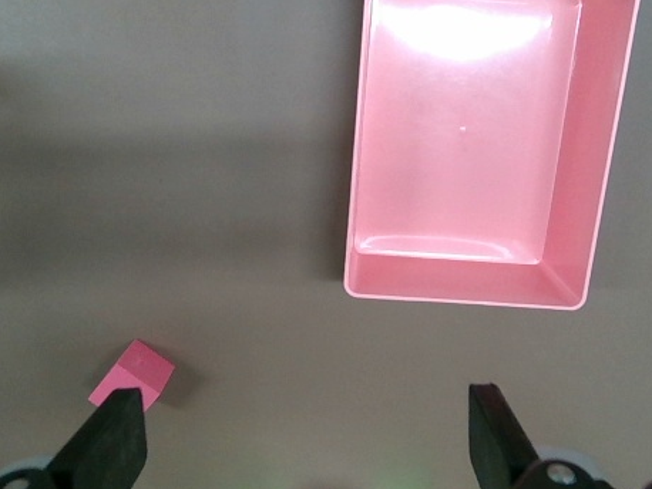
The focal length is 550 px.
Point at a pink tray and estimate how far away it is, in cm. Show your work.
Position in the image: (493, 68)
Edges: (357, 123), (613, 141)
Apparent size = √((613 − 357)² + (141 − 123)²) = 257 px
Physical size ≈ 25.5 cm
Distance = focal length × physical size / apparent size = 550 × 25.5 / 257 = 54.6 cm
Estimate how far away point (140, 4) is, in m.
0.574
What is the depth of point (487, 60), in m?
0.585
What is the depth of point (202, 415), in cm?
69.4
